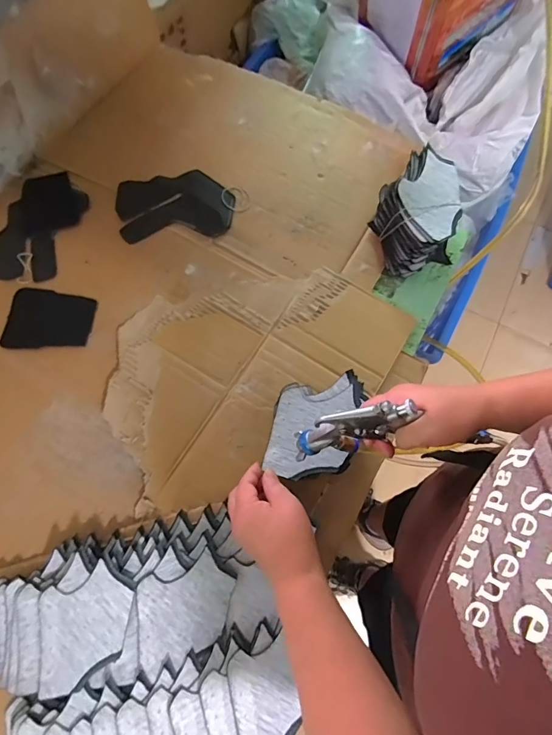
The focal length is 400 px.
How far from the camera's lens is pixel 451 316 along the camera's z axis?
92.9 centimetres

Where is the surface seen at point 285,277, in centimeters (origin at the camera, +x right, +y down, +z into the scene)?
(1.5, -14.3, 63.6)

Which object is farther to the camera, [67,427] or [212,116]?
[212,116]

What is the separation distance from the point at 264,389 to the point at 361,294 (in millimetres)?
217

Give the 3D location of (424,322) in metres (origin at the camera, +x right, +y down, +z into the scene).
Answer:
(0.233, -0.071, 0.632)

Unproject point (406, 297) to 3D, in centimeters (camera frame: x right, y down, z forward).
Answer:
(20.9, -11.2, 64.5)

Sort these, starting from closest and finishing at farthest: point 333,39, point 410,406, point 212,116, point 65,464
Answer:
point 410,406 → point 65,464 → point 212,116 → point 333,39

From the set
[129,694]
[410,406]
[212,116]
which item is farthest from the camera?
[212,116]

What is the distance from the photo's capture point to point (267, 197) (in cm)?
68.1

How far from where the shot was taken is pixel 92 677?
434 mm

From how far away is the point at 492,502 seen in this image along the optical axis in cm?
25.8

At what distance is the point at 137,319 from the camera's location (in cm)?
59.8

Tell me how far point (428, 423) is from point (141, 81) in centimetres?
81.2

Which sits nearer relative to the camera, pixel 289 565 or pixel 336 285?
pixel 289 565

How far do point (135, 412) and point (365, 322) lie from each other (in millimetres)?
361

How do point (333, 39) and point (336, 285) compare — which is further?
point (333, 39)

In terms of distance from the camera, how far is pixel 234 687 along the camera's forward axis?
437 millimetres

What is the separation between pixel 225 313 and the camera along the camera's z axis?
606mm

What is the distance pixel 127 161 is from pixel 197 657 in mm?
733

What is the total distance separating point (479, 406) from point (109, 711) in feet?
1.596

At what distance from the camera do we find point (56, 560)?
0.478 m

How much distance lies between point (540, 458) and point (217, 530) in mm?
370

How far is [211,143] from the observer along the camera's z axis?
706 millimetres
